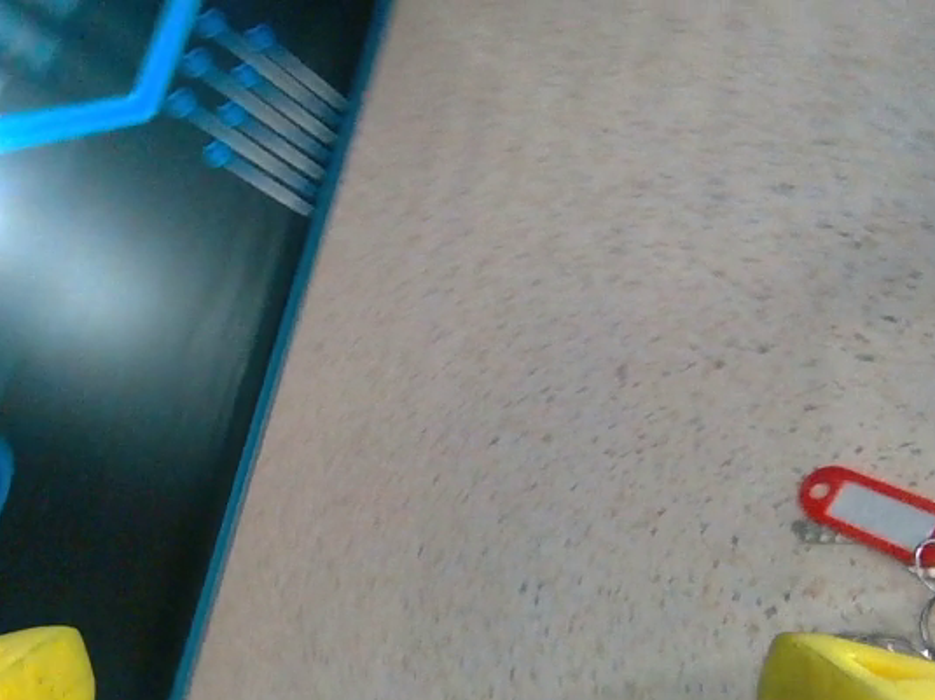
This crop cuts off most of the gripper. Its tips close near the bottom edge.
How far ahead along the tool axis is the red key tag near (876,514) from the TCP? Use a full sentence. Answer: Depth-wise, along the approach, the red key tag near (876,514) lies in front of the fingers by 4.8 inches.
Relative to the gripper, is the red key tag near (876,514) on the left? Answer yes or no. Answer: No
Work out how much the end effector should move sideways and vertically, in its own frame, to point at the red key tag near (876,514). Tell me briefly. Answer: The gripper should go 6.0 inches right and 2.3 inches down.
